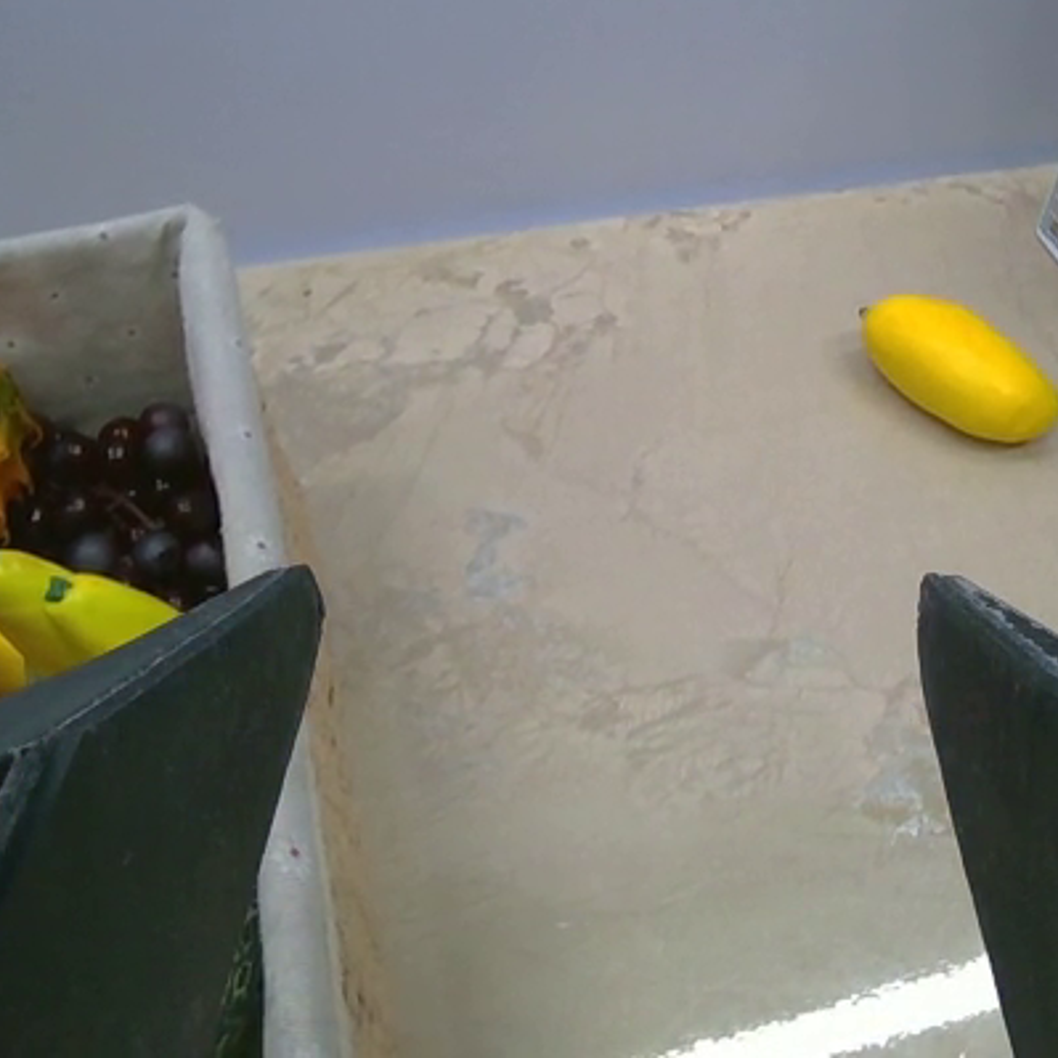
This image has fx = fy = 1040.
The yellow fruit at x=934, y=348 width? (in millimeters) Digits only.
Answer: 58
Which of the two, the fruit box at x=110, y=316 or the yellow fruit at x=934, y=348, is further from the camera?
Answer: yellow fruit
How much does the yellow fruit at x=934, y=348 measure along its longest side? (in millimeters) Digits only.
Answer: 118
